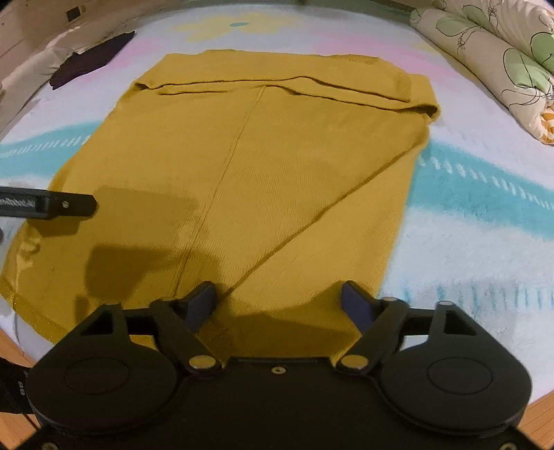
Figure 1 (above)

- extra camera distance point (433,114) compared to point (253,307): 10.1 centimetres
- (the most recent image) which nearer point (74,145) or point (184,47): Point (74,145)
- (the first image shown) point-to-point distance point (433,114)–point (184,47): 44.6 centimetres
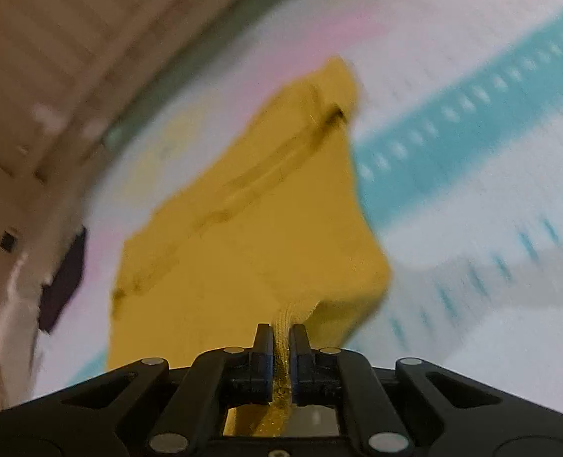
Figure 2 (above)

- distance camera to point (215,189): 45.2 centimetres
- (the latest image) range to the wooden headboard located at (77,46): 103.9 centimetres
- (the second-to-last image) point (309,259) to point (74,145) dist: 31.1 centimetres
